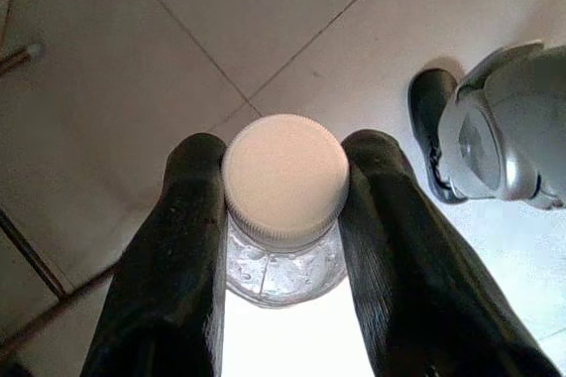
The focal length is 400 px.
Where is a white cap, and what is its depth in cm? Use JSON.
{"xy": [284, 166], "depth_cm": 8.5}
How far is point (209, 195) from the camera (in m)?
0.074
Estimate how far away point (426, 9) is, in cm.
55.1
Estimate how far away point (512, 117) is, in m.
0.229
